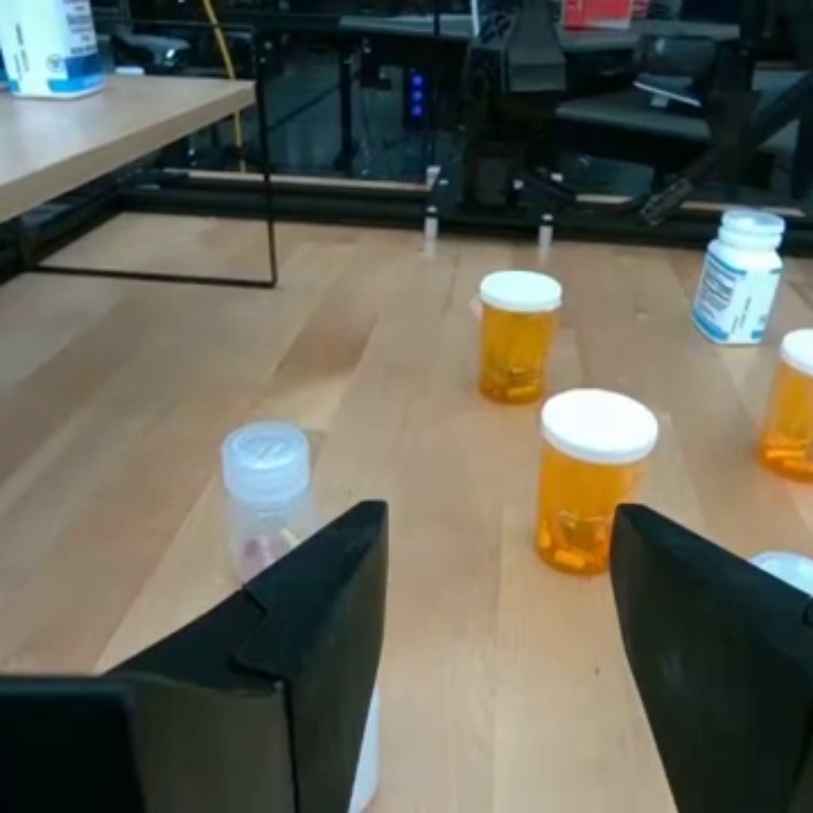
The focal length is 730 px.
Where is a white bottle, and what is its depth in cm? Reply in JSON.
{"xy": [739, 267], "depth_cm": 48.7}
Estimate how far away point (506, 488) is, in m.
0.36
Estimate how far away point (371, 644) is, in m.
0.09
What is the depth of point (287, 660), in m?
0.06
